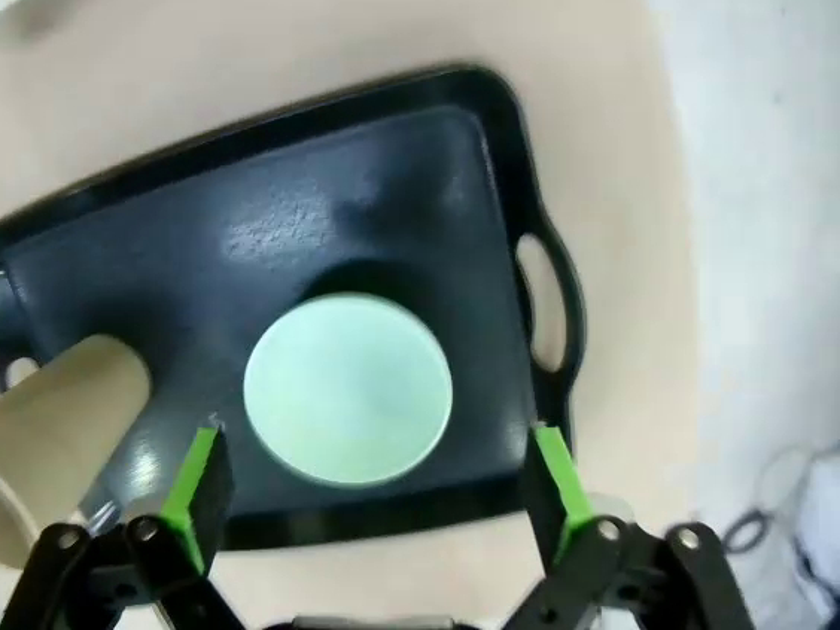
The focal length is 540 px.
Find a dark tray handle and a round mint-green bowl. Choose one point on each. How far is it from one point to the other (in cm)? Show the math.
Dark tray handle: at (553, 385), depth ≈ 31.9 cm
Round mint-green bowl: at (349, 383), depth ≈ 29.1 cm
Gap in the image plane ≈ 12.5 cm
Depth gap = 31.9 − 29.1 = 2.8 cm
Distance = √(gap in the image plane² + depth gap²) = √(12.5² + 2.8²) = 12.8 cm
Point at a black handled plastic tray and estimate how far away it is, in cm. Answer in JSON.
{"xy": [390, 189], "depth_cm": 30.4}
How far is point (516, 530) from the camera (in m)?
0.383
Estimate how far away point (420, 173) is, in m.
0.300
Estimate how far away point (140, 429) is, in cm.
37.2
